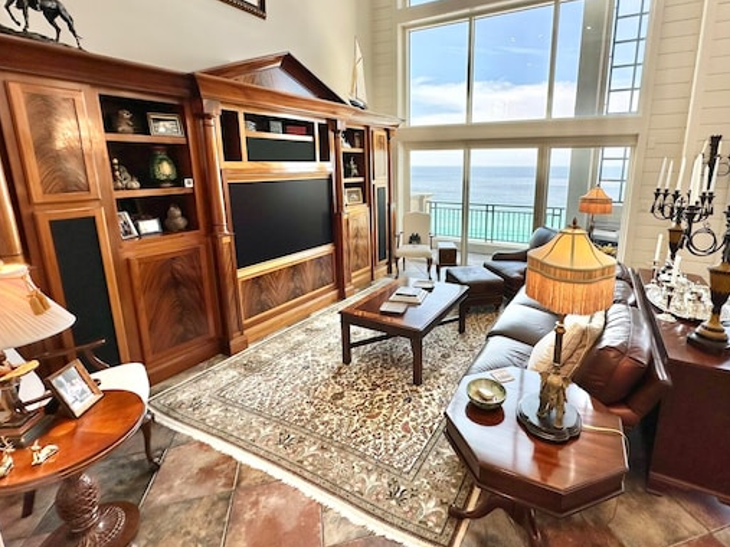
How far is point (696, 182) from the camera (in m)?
1.931
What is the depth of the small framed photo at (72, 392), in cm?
154.9
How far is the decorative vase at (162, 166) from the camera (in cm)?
267.8
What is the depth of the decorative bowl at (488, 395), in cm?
161.8
